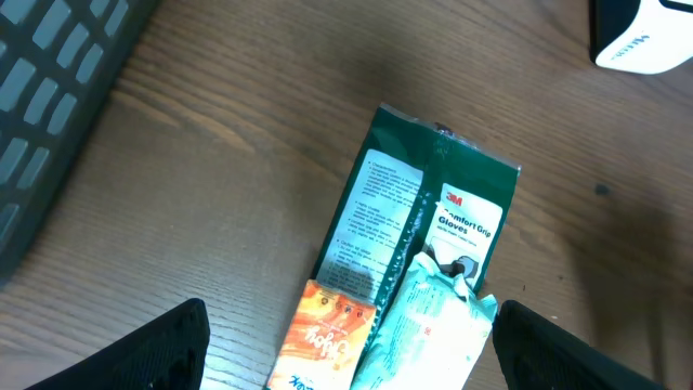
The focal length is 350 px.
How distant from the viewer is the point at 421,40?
1.056 feet

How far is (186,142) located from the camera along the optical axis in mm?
273

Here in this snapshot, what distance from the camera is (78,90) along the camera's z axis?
0.705 ft

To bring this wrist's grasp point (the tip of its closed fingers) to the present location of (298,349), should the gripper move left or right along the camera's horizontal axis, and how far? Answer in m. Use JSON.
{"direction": "left", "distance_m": 0.033}

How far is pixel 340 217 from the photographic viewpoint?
0.916ft

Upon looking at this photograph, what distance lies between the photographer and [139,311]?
252 mm

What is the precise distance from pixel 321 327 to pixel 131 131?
0.204 m

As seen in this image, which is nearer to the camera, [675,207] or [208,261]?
[208,261]

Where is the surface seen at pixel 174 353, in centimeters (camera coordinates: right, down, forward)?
(-4.1, 3.7, 8.2)

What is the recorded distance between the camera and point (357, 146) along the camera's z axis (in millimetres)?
296

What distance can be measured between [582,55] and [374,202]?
270 mm

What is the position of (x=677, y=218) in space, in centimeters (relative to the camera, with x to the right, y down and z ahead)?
(32.5, 2.2, 34.4)

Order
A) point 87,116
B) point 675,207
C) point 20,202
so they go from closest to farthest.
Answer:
point 20,202 → point 87,116 → point 675,207

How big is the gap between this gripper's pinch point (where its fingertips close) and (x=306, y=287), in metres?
0.154

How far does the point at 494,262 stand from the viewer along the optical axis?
11.97 inches

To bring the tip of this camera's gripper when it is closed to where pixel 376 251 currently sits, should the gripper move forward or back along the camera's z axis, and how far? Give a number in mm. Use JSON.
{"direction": "forward", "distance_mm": 180}

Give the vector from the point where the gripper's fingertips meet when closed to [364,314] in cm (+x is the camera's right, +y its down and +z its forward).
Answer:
(1.1, 4.6, 14.1)

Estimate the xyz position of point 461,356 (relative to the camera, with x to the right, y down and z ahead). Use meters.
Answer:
(0.081, 0.116, 0.251)

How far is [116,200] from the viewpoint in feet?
0.847

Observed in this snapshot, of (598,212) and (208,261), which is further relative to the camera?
(598,212)

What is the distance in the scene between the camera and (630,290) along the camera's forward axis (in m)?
0.324

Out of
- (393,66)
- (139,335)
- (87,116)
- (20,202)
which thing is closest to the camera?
(139,335)

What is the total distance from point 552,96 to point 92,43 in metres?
0.375

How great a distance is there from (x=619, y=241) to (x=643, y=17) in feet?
0.651

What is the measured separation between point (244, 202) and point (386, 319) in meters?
0.139

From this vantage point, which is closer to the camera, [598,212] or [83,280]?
[83,280]

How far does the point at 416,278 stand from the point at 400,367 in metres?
0.062
